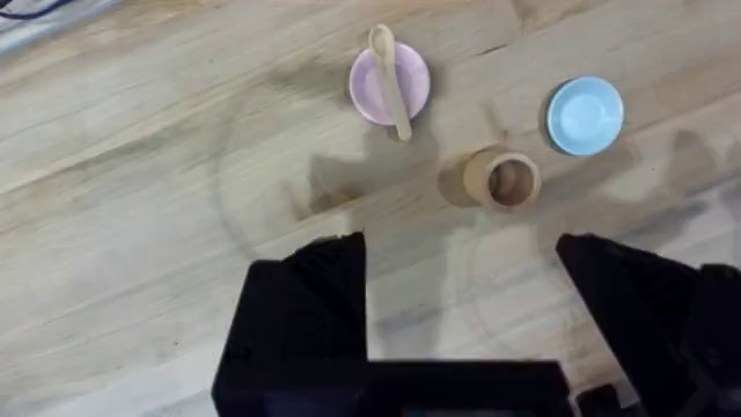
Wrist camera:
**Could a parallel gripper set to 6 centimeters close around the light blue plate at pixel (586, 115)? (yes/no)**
No.

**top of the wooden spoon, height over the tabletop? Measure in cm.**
Roughly 1.8 centimeters.

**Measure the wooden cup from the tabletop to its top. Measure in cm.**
Roughly 5.7 centimeters.

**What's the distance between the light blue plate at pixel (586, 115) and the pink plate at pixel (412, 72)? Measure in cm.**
Roughly 18.7 centimeters.

